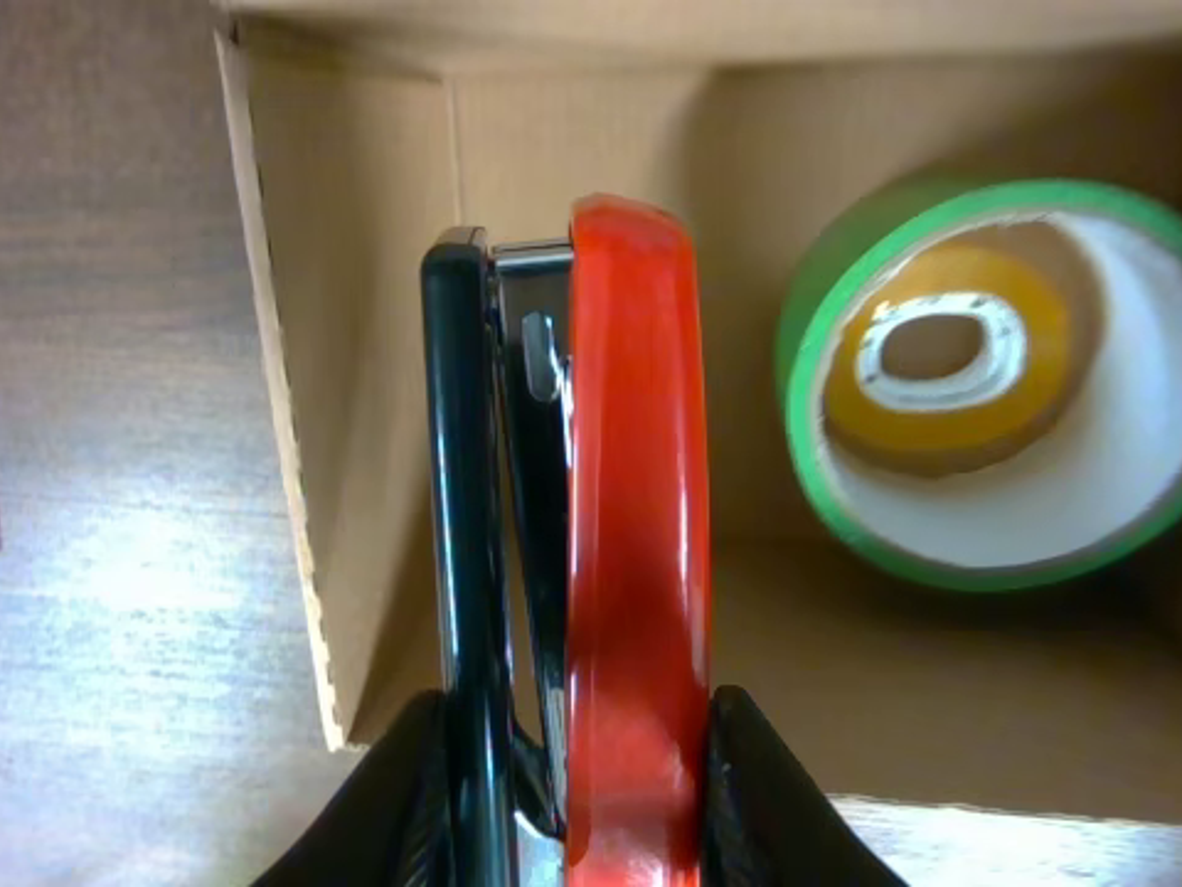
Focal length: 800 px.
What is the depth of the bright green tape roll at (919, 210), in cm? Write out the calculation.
True size ≈ 8.8 cm
Opposite edges: (1015, 183), (1015, 587)
Apparent size = 587 − 183 = 404 px
Depth = focal length × true size / apparent size = 800 × 8.8 / 404 = 17.4 cm
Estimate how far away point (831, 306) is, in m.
0.166
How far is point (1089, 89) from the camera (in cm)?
18.6
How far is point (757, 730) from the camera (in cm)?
8.0
